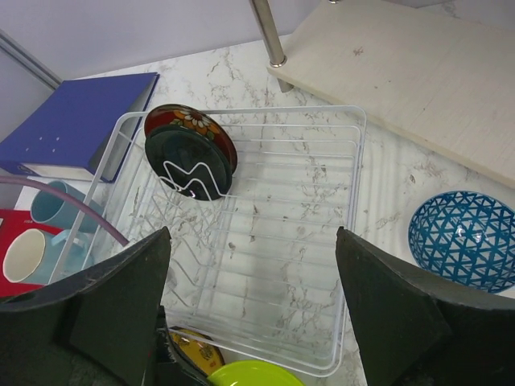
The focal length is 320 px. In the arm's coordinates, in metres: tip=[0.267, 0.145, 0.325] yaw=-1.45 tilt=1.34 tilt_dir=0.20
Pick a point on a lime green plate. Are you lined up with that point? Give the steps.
Lime green plate: at (244, 373)
Where the gripper would land if lowered vertically: (334, 308)
Gap right in the image ~ -0.088 m
Gap up in the image ~ -0.070 m
Image right, in the arm's axes = (cos(yaw), sin(yaw)) = (cos(-1.45), sin(-1.45)) = (0.121, -0.993)
Image up, in the arm's axes = (-sin(yaw), cos(yaw)) = (0.993, 0.121)
Move = gap right * image right + gap up * image up = -0.088 * (0.121, -0.993) + (-0.070) * (0.993, 0.121) = (-0.080, 0.079) m
New position = tip + move = (0.267, 0.145) + (-0.080, 0.079) = (0.187, 0.224) m
Length of the move = sqrt((-0.080)**2 + 0.079**2) = 0.112 m
Lined up (within 0.02 m)? 0.112 >= 0.02, so no
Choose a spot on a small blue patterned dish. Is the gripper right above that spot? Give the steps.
Small blue patterned dish: at (462, 231)
Where the gripper would land if lowered vertically: (334, 308)
Gap right in the image ~ 0.168 m
Gap up in the image ~ 0.080 m
Image right, in the arm's axes = (cos(yaw), sin(yaw)) = (cos(-1.45), sin(-1.45)) = (0.121, -0.993)
Image up, in the arm's axes = (-sin(yaw), cos(yaw)) = (0.993, 0.121)
Move = gap right * image right + gap up * image up = 0.168 * (0.121, -0.993) + 0.080 * (0.993, 0.121) = (0.100, -0.157) m
New position = tip + move = (0.267, 0.145) + (0.100, -0.157) = (0.367, -0.012) m
Length of the move = sqrt(0.100**2 + (-0.157)**2) = 0.186 m
Lined up (within 0.02 m)? 0.186 >= 0.02, so no
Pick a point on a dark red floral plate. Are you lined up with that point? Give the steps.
Dark red floral plate: at (165, 114)
Where the gripper would land if lowered vertically: (334, 308)
Gap right in the image ~ -0.191 m
Gap up in the image ~ 0.260 m
Image right, in the arm's axes = (cos(yaw), sin(yaw)) = (cos(-1.45), sin(-1.45)) = (0.121, -0.993)
Image up, in the arm's axes = (-sin(yaw), cos(yaw)) = (0.993, 0.121)
Move = gap right * image right + gap up * image up = -0.191 * (0.121, -0.993) + 0.260 * (0.993, 0.121) = (0.235, 0.221) m
New position = tip + move = (0.267, 0.145) + (0.235, 0.221) = (0.502, 0.366) m
Length of the move = sqrt(0.235**2 + 0.221**2) = 0.323 m
Lined up (within 0.02 m)? 0.323 >= 0.02, so no
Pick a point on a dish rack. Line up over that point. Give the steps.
Dish rack: at (253, 279)
Where the gripper would land if lowered vertically: (334, 308)
Gap right in the image ~ -0.112 m
Gap up in the image ~ 0.047 m
Image right, in the arm's axes = (cos(yaw), sin(yaw)) = (cos(-1.45), sin(-1.45)) = (0.121, -0.993)
Image up, in the arm's axes = (-sin(yaw), cos(yaw)) = (0.993, 0.121)
Move = gap right * image right + gap up * image up = -0.112 * (0.121, -0.993) + 0.047 * (0.993, 0.121) = (0.033, 0.117) m
New position = tip + move = (0.267, 0.145) + (0.033, 0.117) = (0.300, 0.262) m
Length of the move = sqrt(0.033**2 + 0.117**2) = 0.122 m
Lined up already (within 0.02 m)? 0.122 >= 0.02, so no
